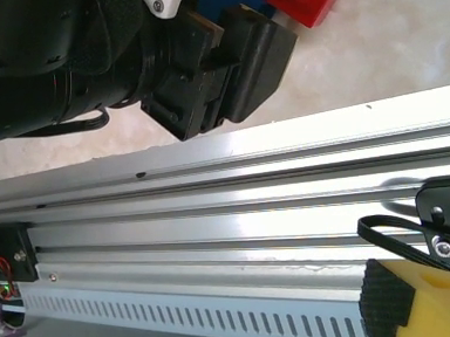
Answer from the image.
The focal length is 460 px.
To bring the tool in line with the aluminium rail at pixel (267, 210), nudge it right.
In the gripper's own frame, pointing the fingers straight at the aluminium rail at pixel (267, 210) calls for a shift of 6.9 cm to the right and 14.2 cm down.
